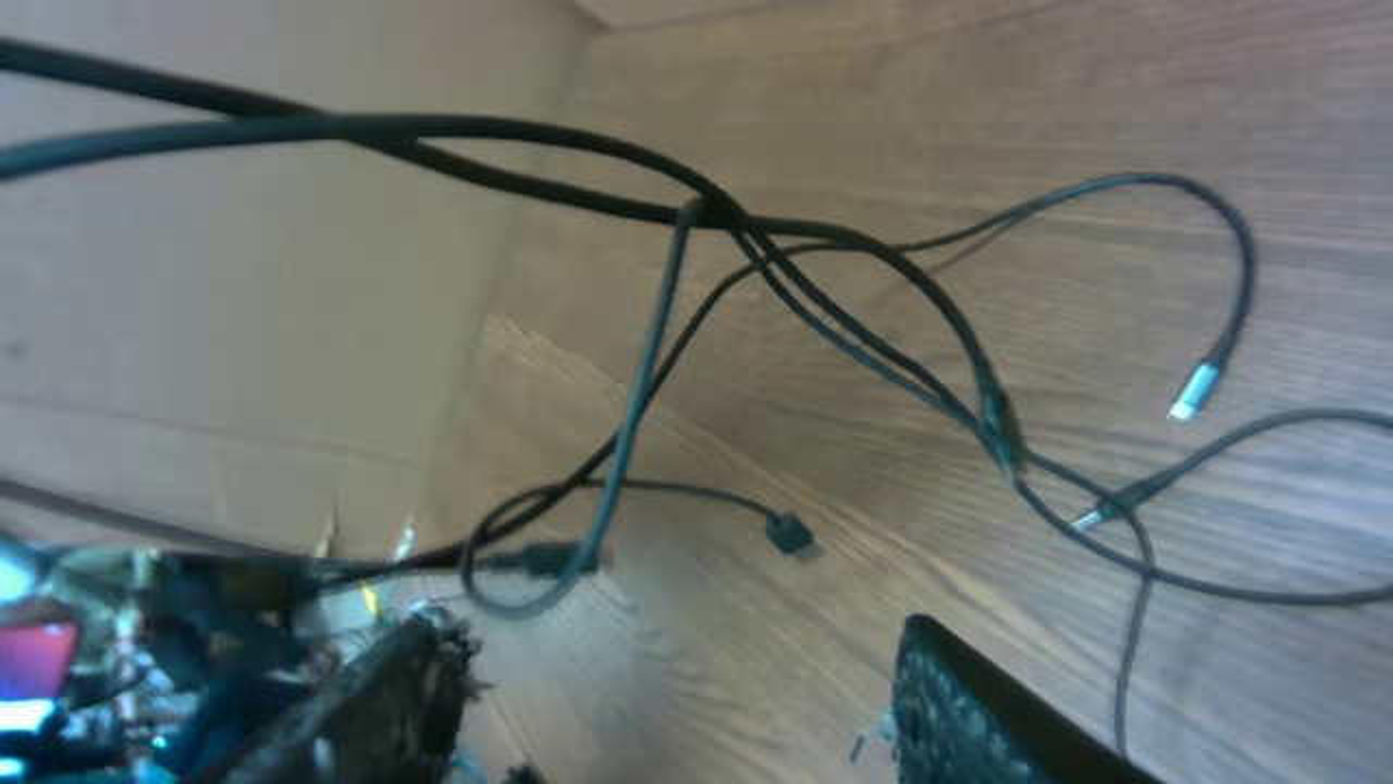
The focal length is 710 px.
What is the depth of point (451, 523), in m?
0.883
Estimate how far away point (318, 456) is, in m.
0.873
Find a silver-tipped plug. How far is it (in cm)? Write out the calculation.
Position in the image: (1202, 382)
Edges: (1180, 419), (1212, 364)
Size in pixels = √((1212 − 1180)² + (419 − 364)²) = 64 px
True size ≈ 3.0 cm
Depth = focal length × true size / size in pixels = 710 × 3.0 / 64 = 33.3 cm
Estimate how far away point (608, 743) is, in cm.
59.0
